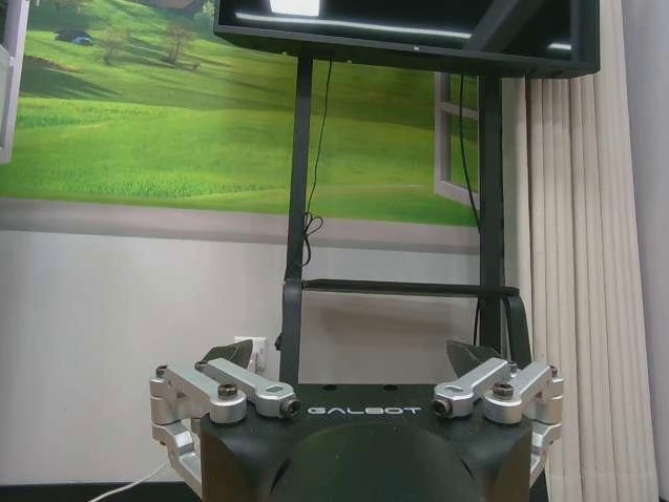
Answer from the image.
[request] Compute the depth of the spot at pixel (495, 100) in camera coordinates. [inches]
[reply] 44.1 inches
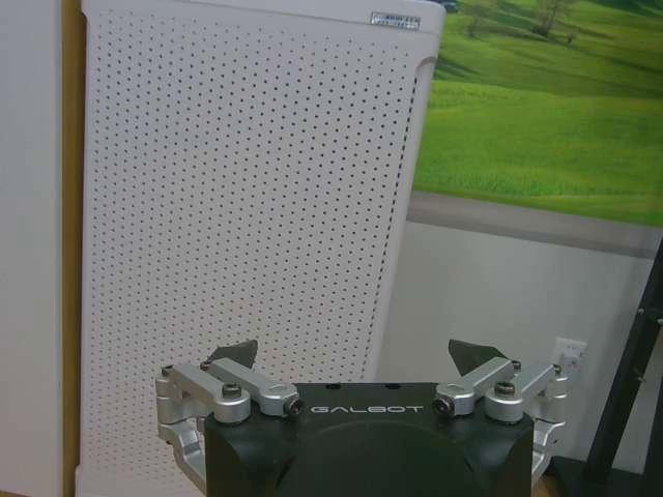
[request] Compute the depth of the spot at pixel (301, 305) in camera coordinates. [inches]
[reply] 26.8 inches
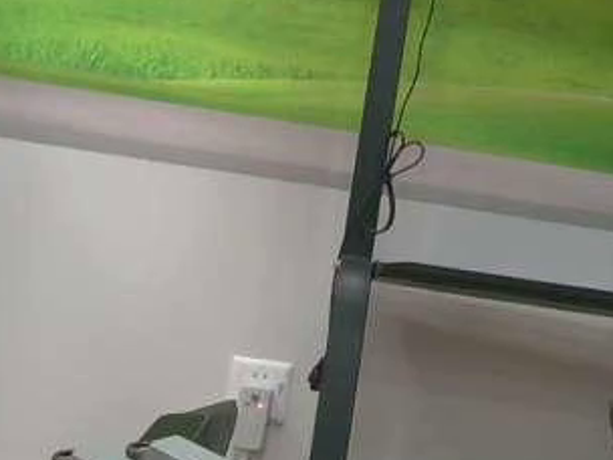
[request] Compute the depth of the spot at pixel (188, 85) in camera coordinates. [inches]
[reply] 45.2 inches
